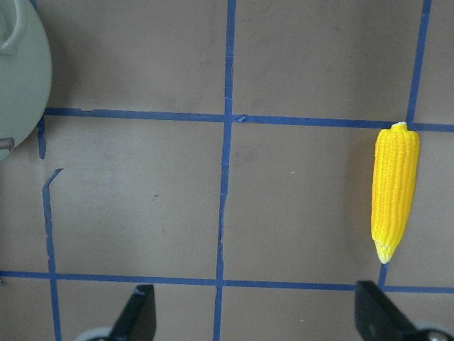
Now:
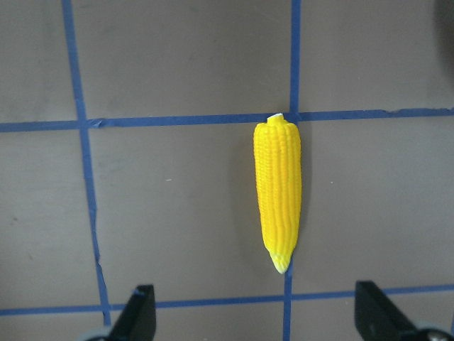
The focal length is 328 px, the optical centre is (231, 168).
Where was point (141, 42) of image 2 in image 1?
[289, 53]
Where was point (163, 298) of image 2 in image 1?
[271, 278]
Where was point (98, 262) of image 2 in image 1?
[221, 240]
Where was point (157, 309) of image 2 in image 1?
[264, 288]
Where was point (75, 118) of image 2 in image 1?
[222, 112]
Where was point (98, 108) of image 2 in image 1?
[244, 106]
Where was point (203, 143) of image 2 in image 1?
[328, 142]
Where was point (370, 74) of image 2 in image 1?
out of view
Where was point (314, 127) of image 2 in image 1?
[426, 137]
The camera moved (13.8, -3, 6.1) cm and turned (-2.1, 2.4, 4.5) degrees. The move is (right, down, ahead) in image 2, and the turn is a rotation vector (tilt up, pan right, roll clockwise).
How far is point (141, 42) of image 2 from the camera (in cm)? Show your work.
In image 1: (289, 53)
Lens distortion: small
Without the rotation = (289, 53) rotated by (2.1, -2.4, -4.5) degrees = (266, 36)
Shift in x = 266 − 141 = 125 px
Pixels from centre = 266 − 231 = 35 px
Depth = (focal length × move right − pixels from centre × move ahead) / shift = (328 × 13.8 − 35 × 6.1) / 125 = (4526.4 − 213.5) / 125 = 4312.9 / 125 = 34.5 cm
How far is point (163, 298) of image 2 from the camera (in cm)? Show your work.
In image 1: (271, 278)
Lens distortion: small
Without the rotation = (271, 278) rotated by (2.1, -2.4, -4.5) degrees = (265, 261)
Shift in x = 265 − 163 = 102 px
Pixels from centre = 265 − 231 = 34 px
Depth = (focal length × move right − pixels from centre × move ahead) / shift = (328 × 13.8 − 34 × 6.1) / 102 = (4526.4 − 207.4) / 102 = 4319 / 102 = 42.3 cm
